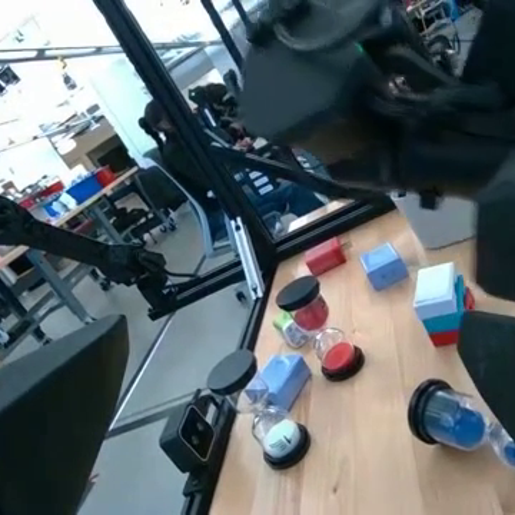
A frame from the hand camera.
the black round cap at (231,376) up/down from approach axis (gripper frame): Down: 17.0 centimeters.
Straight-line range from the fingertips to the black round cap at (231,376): 28.3 centimeters.
